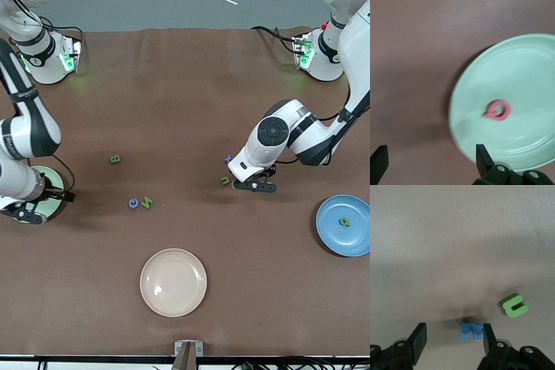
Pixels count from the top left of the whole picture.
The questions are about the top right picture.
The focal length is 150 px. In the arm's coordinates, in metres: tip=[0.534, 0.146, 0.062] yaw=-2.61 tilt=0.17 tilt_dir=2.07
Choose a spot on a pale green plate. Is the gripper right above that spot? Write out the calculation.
Pale green plate: pixel (518, 77)
Spot straight below the gripper: (434, 120)
Offset right in the image ≈ 0.120 m
Offset up in the image ≈ 0.065 m
Image right, in the arm's axes = (cos(yaw), sin(yaw)) = (cos(-2.61), sin(-2.61)) = (-0.862, -0.507)
Image up, in the arm's axes = (-sin(yaw), cos(yaw)) = (0.507, -0.862)
Move = offset right × image right + offset up × image up = 0.120 × (-0.862, -0.507) + 0.065 × (0.507, -0.862) = (-0.070, -0.117) m
Goal = tip + move = (0.534, 0.146) + (-0.070, -0.117) = (0.464, 0.029) m
Length of the move = √((-0.070)² + (-0.117)²) = 0.136 m
Lined up (within 0.02 m)? 0.136 ≥ 0.02, so no
